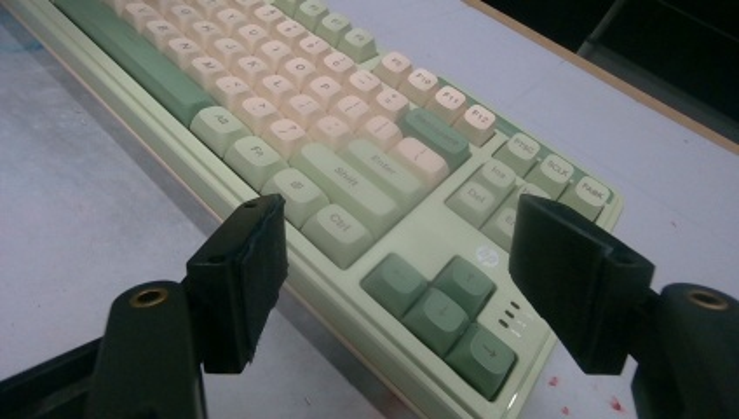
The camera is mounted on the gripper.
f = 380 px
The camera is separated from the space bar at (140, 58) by 174 millimetres.
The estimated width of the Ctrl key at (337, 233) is 23 millimetres.
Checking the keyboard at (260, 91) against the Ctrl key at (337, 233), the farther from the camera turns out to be the keyboard.
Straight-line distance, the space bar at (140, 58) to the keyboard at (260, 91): 56 millimetres.
